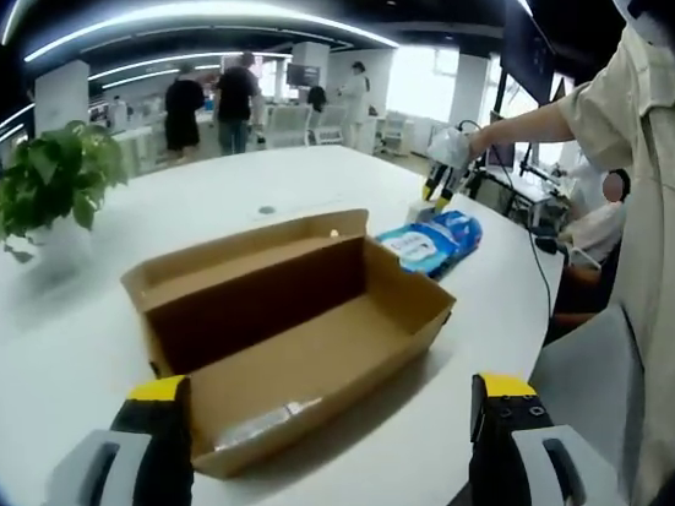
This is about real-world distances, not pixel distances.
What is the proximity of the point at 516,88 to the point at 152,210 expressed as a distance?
5.16m

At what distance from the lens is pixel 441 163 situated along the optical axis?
51.2cm

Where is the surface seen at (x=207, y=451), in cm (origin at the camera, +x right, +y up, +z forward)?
(-12.0, -18.3, 16.4)

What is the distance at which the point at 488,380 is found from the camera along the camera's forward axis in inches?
3.61

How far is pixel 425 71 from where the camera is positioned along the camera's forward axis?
4.17m

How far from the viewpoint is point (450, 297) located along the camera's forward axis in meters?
0.26

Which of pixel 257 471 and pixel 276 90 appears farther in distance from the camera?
pixel 276 90

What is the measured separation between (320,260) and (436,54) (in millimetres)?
5778

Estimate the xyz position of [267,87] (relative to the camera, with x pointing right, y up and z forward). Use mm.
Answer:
(-1524, 3708, 4773)

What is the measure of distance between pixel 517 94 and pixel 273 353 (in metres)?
5.12

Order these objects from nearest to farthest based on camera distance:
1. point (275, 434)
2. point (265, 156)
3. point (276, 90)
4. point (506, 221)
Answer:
point (275, 434), point (506, 221), point (265, 156), point (276, 90)

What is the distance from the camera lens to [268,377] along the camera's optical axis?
249 millimetres

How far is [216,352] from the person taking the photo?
0.851 ft

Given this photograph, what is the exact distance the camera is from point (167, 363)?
0.670 ft

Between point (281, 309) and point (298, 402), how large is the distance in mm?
116

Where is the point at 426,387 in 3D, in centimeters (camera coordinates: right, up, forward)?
(10.5, -15.5, 25.8)

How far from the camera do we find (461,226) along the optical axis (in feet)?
1.63

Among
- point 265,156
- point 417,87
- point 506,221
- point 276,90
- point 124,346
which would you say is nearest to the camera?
point 124,346

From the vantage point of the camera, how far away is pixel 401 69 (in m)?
4.47

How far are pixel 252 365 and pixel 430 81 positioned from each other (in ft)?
18.77

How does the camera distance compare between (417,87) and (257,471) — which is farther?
(417,87)

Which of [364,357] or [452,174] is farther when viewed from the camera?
[452,174]

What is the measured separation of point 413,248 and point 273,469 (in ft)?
1.25
